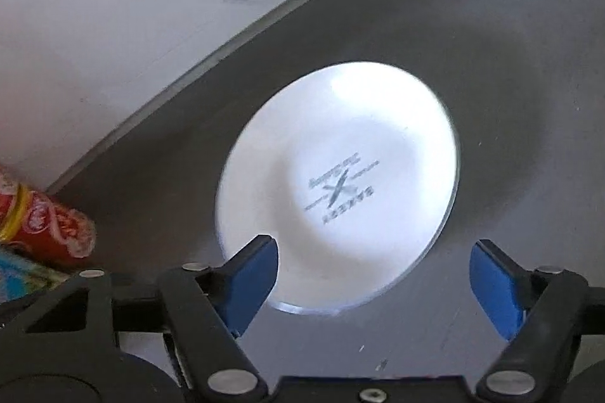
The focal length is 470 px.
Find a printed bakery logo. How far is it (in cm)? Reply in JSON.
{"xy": [340, 190], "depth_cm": 32.3}
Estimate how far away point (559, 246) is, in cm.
25.2
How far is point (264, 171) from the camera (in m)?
0.346
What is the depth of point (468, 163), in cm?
30.1
